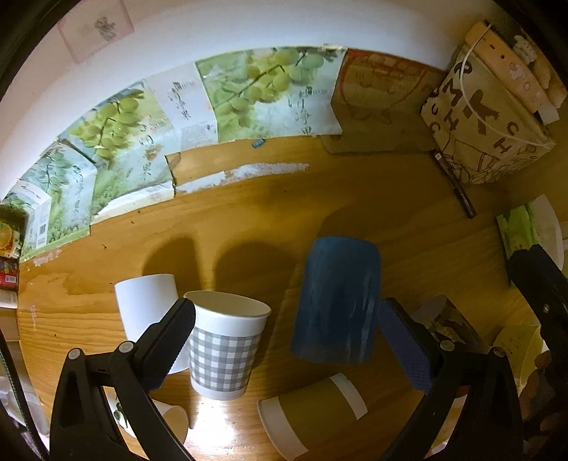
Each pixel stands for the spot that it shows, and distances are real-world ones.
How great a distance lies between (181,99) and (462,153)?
0.364 meters

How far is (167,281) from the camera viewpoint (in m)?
0.171

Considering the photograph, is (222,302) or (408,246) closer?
(222,302)

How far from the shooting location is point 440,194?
0.234 meters

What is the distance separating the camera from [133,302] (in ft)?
0.484

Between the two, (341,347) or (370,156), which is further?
(370,156)

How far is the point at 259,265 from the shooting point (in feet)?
0.694

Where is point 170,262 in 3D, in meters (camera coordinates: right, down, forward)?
(-0.121, 0.027, 0.210)

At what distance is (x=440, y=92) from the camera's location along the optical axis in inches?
7.86

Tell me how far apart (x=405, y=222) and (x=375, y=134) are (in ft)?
0.402

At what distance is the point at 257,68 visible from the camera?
18.0 centimetres

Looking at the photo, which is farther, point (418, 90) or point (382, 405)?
point (418, 90)

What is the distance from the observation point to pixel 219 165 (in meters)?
0.235

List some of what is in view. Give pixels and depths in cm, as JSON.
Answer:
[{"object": "blue cup", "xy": [337, 300], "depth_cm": 15.7}, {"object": "wooden table", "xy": [407, 226], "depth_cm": 22.3}, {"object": "olive-and-white paper cup", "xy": [312, 413], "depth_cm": 13.1}, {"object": "grey checked cup", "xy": [227, 346], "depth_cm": 13.6}, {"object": "plain white cup", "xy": [148, 300], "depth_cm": 15.2}]

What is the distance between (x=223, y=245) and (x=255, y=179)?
0.079 metres

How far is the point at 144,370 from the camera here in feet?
0.184

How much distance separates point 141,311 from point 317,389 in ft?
0.540

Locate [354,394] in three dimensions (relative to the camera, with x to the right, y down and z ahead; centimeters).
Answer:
(5.8, 13.0, 14.0)
